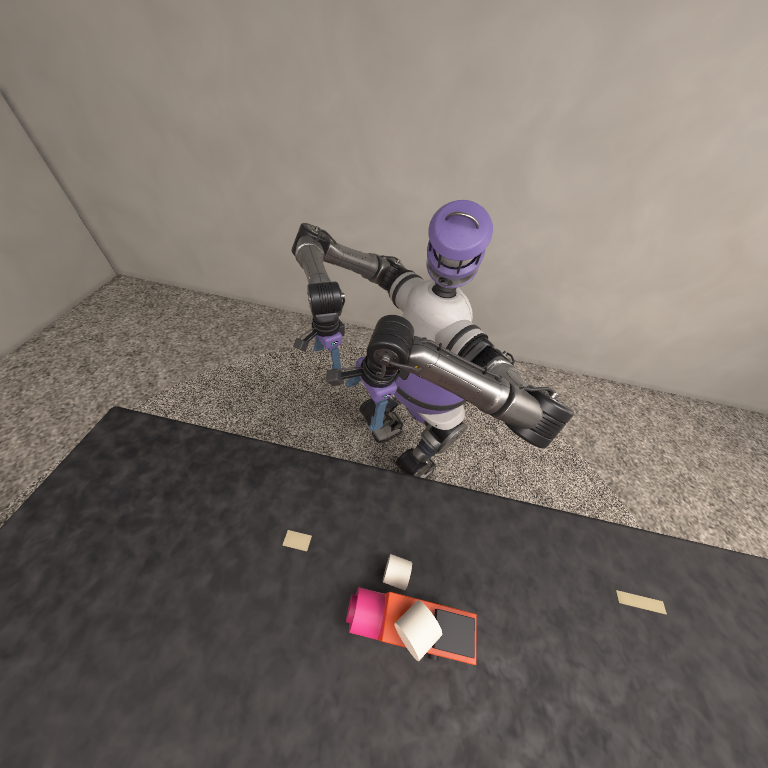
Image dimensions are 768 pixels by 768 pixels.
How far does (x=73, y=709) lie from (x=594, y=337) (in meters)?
2.878

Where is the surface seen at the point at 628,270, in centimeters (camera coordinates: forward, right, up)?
(184.1, 146.4, 68.0)

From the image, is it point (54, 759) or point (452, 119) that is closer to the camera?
point (54, 759)

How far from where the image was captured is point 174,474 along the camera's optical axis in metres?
0.935

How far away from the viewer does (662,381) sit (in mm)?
2418

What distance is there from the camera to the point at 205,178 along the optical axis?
6.280 ft

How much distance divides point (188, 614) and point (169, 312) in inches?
94.42

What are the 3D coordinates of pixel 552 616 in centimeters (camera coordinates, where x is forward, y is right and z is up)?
(81.4, 44.6, -61.6)

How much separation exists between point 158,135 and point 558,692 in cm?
295.9

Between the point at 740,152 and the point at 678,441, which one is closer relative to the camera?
the point at 740,152

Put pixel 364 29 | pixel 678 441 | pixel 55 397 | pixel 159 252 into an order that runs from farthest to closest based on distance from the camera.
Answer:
pixel 159 252 > pixel 678 441 > pixel 55 397 > pixel 364 29

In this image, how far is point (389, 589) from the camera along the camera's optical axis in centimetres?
81.3

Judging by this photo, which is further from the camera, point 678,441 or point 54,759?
point 678,441

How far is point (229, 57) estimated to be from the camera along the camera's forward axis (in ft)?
4.800

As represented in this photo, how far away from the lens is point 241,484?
0.938 m

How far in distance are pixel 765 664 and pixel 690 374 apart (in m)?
2.165

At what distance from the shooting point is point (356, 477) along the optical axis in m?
0.989

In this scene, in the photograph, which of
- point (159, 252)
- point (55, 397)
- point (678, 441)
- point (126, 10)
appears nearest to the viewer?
point (126, 10)

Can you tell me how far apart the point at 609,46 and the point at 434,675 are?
2.220 meters

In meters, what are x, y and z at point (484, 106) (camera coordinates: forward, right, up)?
(1.420, 0.464, 1.282)

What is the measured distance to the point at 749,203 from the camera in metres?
1.498

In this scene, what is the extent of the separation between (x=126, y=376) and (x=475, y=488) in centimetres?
236.3

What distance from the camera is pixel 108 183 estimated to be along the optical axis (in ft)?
6.771
